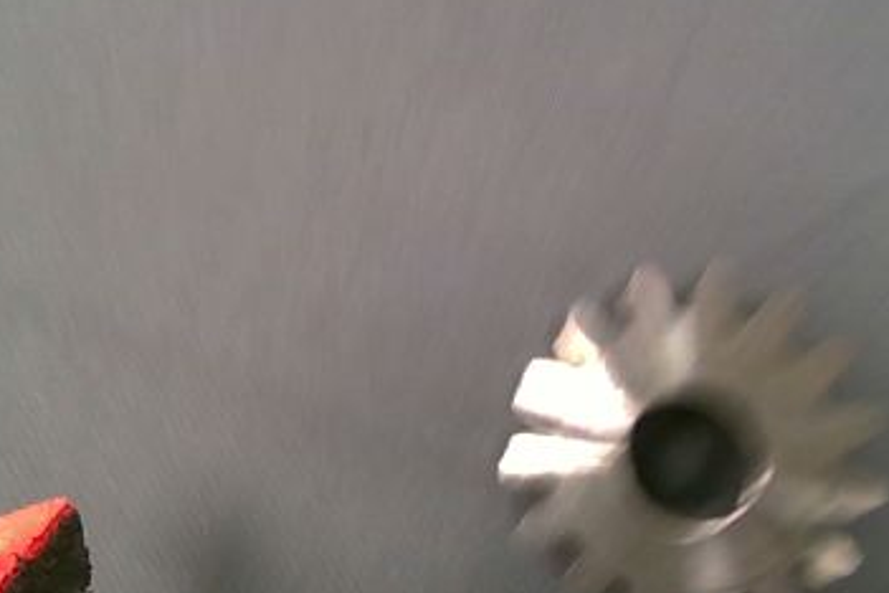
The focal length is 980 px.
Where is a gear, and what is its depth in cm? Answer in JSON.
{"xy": [735, 500], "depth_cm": 10.7}
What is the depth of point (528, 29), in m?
0.129
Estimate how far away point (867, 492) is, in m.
0.110
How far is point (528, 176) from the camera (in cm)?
13.0
